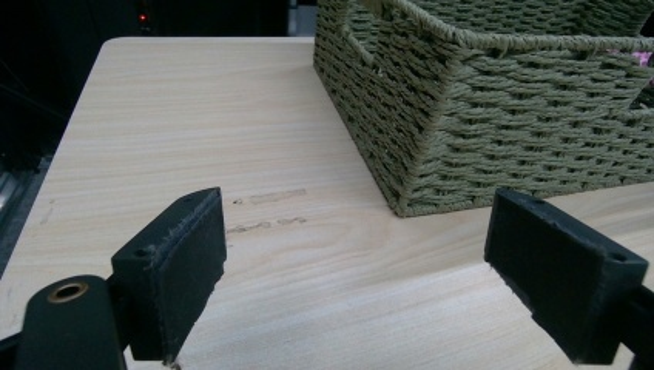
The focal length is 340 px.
Question: please estimate depth for pixel (606, 352)
[centimeters]
Answer: 7.5 centimetres

Question: Need the closer of pixel (258, 16) and pixel (528, 105) to the camera.
Answer: pixel (528, 105)

Question: Along the viewing direction, how far away is pixel (401, 68)? [centimeters]
Answer: 21.2 centimetres

